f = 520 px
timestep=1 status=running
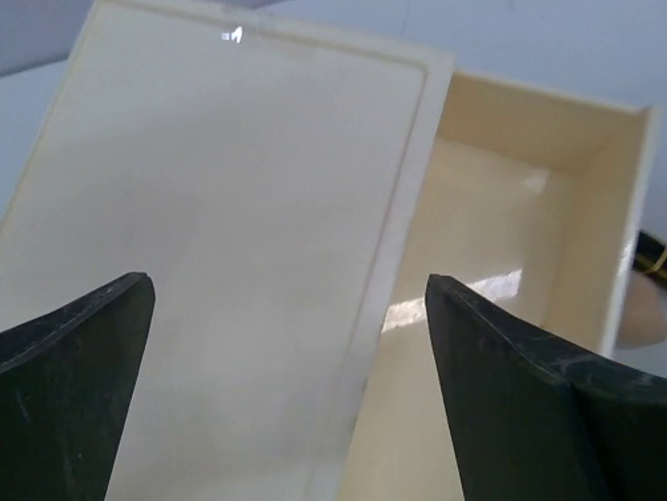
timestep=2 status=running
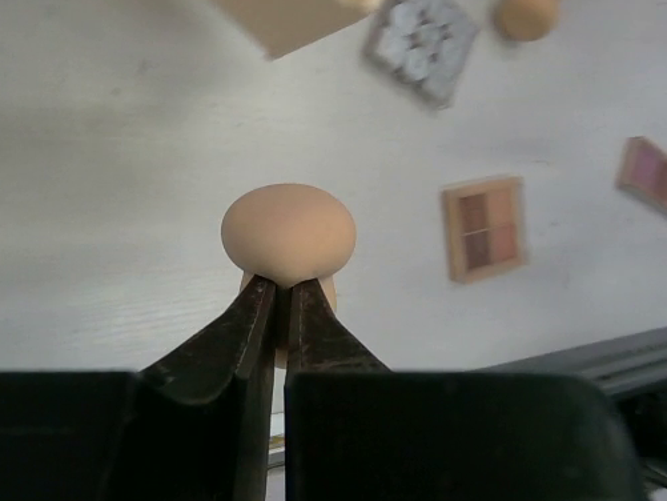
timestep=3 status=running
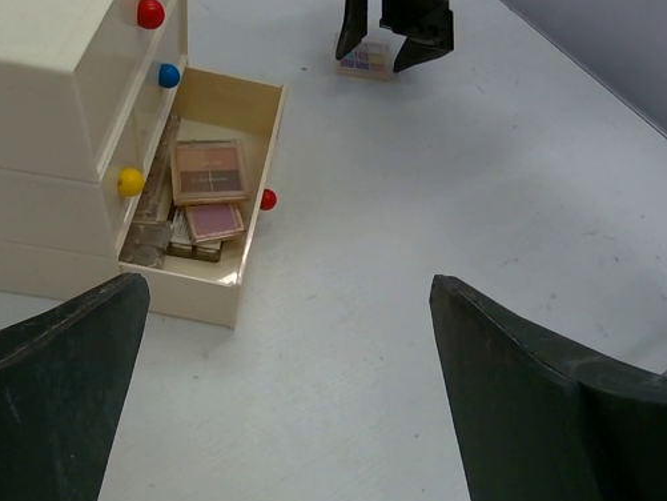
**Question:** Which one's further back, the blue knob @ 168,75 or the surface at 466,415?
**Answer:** the blue knob @ 168,75

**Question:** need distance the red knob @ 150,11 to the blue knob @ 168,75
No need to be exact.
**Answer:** 87 millimetres

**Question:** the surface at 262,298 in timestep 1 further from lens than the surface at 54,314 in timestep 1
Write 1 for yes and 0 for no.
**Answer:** 1

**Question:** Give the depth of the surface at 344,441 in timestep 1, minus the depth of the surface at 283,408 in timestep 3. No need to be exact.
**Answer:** -206 millimetres

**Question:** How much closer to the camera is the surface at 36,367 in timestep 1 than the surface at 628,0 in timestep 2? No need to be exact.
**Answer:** 364 millimetres

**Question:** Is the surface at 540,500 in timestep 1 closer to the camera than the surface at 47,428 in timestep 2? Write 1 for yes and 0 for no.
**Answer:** 0

